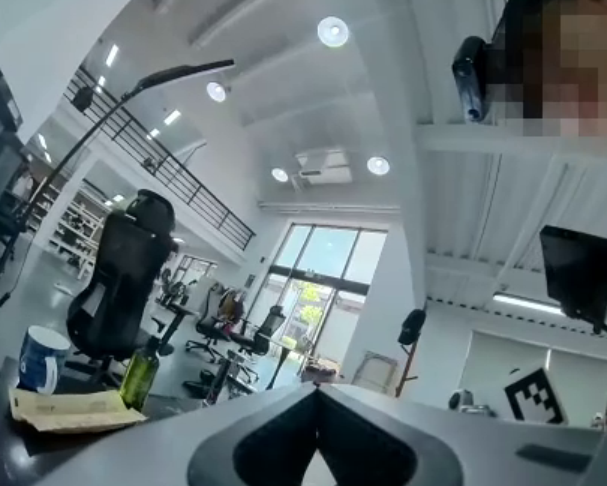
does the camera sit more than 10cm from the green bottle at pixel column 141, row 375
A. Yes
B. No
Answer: A.
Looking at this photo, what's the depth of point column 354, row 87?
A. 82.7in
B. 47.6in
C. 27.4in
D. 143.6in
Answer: D.
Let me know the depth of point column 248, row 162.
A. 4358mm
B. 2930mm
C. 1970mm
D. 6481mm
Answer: D.
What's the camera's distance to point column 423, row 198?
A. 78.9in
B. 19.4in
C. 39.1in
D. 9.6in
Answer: A.
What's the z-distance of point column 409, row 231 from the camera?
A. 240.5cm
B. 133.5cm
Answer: A.
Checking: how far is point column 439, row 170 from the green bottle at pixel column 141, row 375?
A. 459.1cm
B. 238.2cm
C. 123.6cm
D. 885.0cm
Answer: B.
